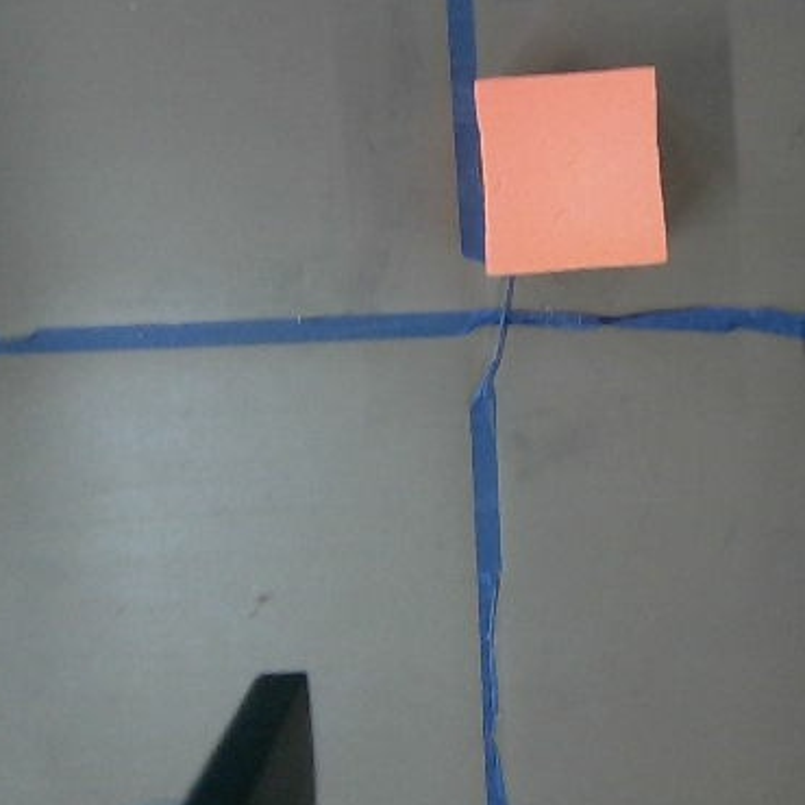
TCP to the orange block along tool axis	17.3 cm
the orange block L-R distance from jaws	0.4 cm to the left
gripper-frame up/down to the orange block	10.0 cm up
